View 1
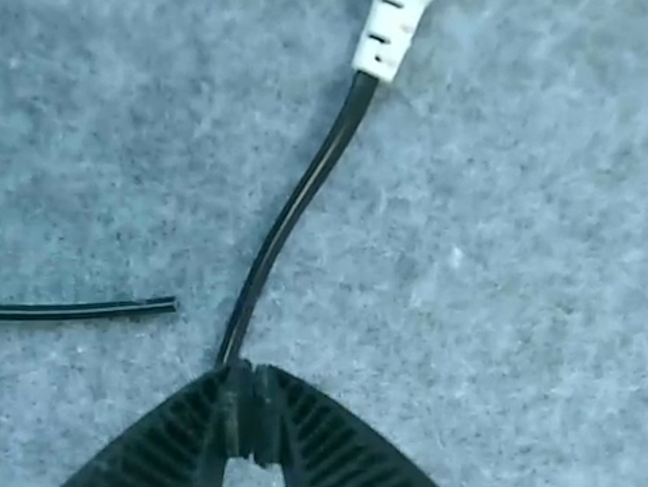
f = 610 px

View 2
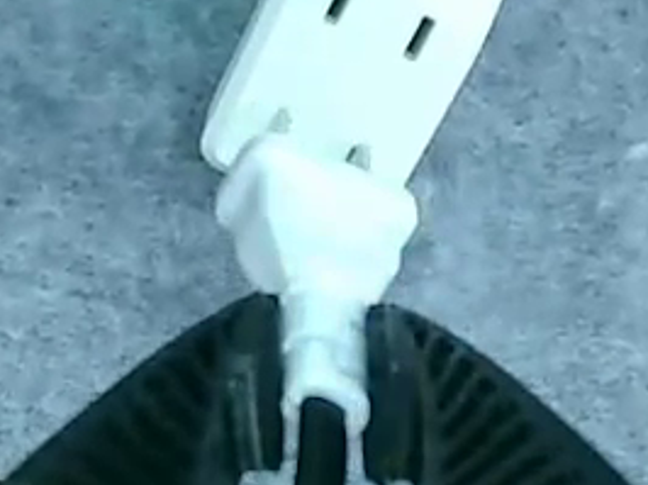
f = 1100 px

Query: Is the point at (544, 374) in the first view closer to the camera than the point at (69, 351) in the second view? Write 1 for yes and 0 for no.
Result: 1
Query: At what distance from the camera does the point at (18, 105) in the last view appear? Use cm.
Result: 17.3 cm
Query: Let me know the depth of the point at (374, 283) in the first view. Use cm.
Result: 14.1 cm
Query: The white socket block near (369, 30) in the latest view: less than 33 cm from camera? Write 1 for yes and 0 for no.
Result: 1
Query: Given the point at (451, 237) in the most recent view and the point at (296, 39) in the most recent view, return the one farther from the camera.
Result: the point at (451, 237) in the most recent view
